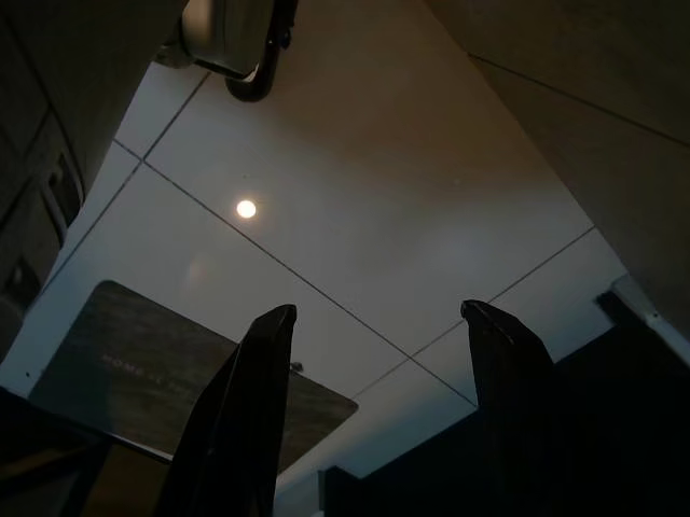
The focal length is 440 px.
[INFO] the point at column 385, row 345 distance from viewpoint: 823mm.
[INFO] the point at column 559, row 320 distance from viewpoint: 820mm.
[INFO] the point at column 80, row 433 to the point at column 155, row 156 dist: 665mm.
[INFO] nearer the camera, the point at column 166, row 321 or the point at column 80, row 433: The point at column 166, row 321.
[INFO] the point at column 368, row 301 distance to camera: 769mm.
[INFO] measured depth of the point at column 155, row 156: 613mm.
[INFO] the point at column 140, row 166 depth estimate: 621mm.
